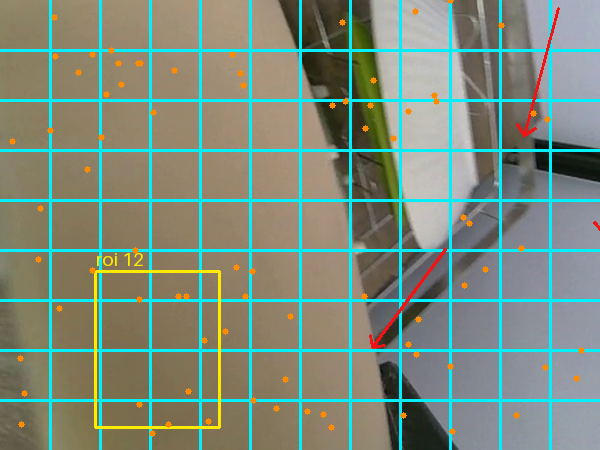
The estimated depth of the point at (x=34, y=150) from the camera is 7.7 centimeters.
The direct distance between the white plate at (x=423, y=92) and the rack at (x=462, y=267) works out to 18.1 centimeters.
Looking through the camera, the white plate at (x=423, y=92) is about 26.9 centimeters away.
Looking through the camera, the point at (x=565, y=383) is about 42.8 centimeters away.
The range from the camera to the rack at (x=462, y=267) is 40.2 centimeters.
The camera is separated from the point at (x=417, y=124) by 27.0 centimeters.
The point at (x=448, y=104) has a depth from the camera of 27.8 centimeters.
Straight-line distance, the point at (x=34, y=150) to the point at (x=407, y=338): 49.1 centimeters.
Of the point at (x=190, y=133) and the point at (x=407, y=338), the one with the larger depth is the point at (x=407, y=338).
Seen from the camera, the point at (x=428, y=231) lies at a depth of 30.8 centimeters.
